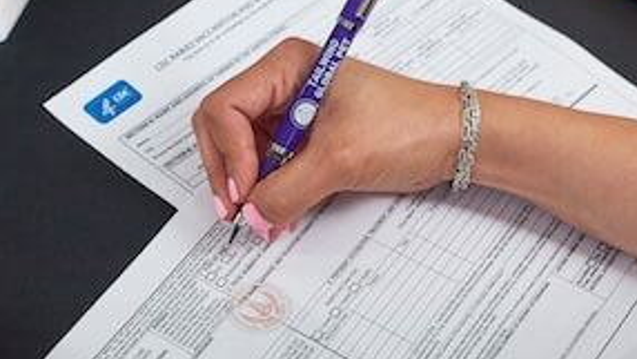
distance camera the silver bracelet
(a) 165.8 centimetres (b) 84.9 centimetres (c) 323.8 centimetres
b
